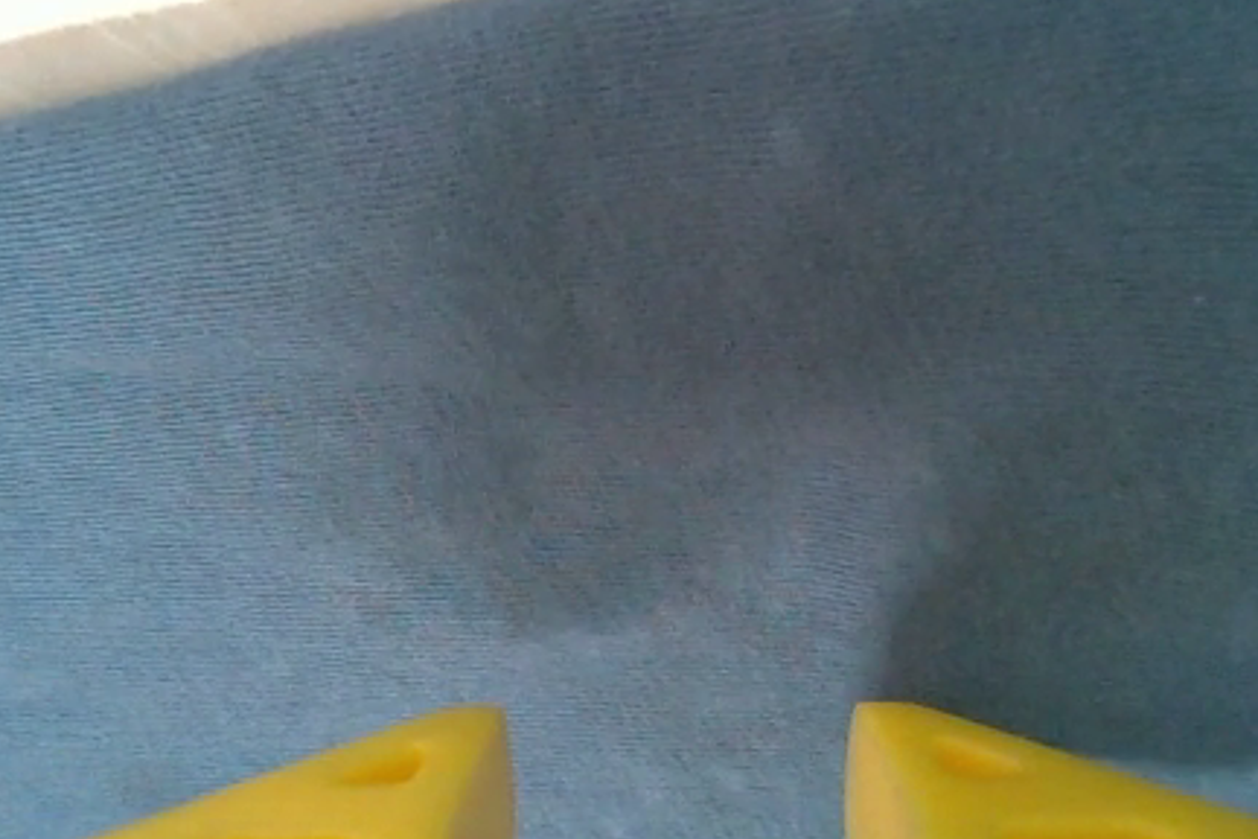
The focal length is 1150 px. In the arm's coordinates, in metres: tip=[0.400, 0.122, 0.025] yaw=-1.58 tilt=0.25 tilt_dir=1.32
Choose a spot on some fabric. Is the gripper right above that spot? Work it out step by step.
Fabric: pixel (904, 301)
Going straight down, the gripper lands at: (704, 673)
Gap right in the picture ≈ 0.016 m
Gap up in the picture ≈ 0.038 m
Picture right, in the arm's axes = (cos(yaw), sin(yaw)) = (cos(-1.58), sin(-1.58)) = (-0.009, -1.000)
Picture up, in the arm's axes = (-sin(yaw), cos(yaw)) = (1.000, -0.009)
Move = gap right * picture right + gap up * picture up = 0.016 * (-0.009, -1.000) + 0.038 * (1.000, -0.009) = (0.038, -0.016) m
New position = tip + move = (0.400, 0.122) + (0.038, -0.016) = (0.438, 0.106) m
Distance to move = sqrt(0.038^2 + (-0.016)^2) = 0.041 m
Lined up (within 0.02 m)? 0.041 >= 0.02, so no
